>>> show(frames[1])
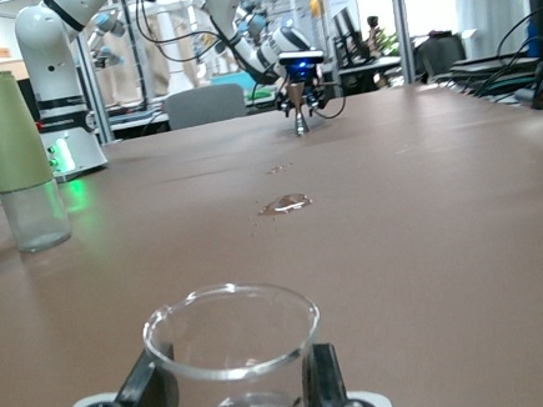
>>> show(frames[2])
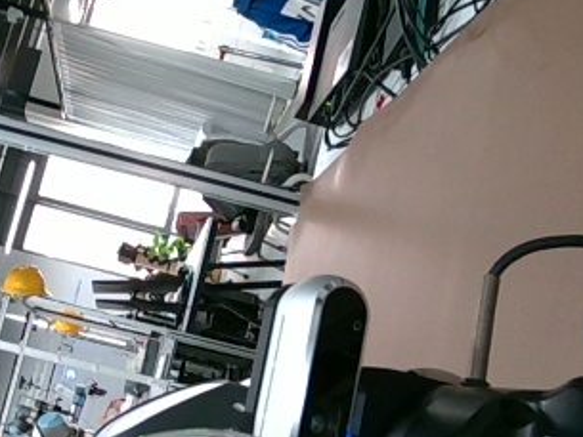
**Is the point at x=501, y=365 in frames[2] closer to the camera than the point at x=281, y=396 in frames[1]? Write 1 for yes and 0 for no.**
0

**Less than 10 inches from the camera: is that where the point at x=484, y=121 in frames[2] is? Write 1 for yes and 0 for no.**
0

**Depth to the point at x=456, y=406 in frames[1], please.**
9 inches

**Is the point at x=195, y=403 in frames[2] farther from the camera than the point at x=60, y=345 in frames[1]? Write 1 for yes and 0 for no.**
0

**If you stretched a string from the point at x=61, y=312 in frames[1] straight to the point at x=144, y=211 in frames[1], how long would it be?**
12 inches

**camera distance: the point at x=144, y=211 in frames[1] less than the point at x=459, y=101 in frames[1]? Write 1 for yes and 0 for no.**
1

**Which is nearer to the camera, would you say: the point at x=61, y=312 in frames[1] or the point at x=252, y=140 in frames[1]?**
the point at x=61, y=312 in frames[1]

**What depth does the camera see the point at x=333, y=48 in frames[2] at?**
49 inches

